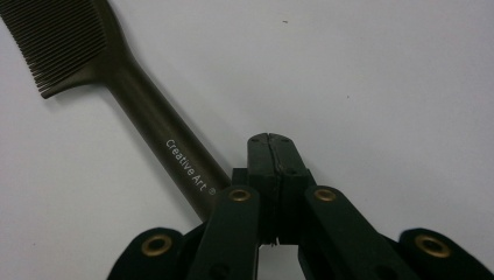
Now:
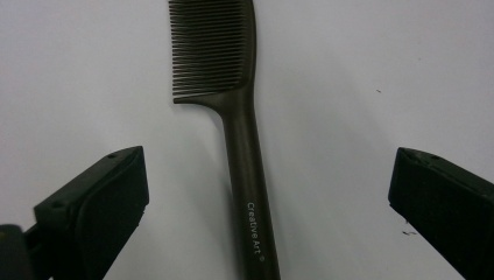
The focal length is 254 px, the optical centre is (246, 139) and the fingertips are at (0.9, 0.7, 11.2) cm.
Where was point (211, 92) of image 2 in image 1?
[77, 68]
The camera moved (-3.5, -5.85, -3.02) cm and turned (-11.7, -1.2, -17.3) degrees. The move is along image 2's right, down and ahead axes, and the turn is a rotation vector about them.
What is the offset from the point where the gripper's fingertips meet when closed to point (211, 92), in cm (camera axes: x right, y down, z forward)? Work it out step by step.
In image 1: (77, 68)
Lens distortion: small
With the camera's turn undone = (77, 68) rotated by (11.7, 1.2, 17.3) degrees = (107, -43)
Shift in y = -43 - 92 = -135 px
Pixels from centre = -43 - 139 = -182 px
Depth = (focal length * move down - pixels from centre * move ahead) / shift = (254 * (-5.85) - (-182) * (-3.02)) / (-135) = (-1485.9 - 549.64) / (-135) = -2035.54 / (-135) = 15.1 cm
Right of the camera = (x - centre x) * depth / focal length = (211 - 246) * 15.1 / 254 = -2.1 cm
Down from the camera = (y - centre y) * depth / focal length = (92 - 139) * 15.1 / 254 = -2.8 cm
From the fingertips = (right, down, depth) - fingertips = (-2.1, -2.8, 15.1) - (0.9, 0.7, 11.2) = (-3.0, -3.5, 3.9) cm
Would closing now pinch that exact spot? no
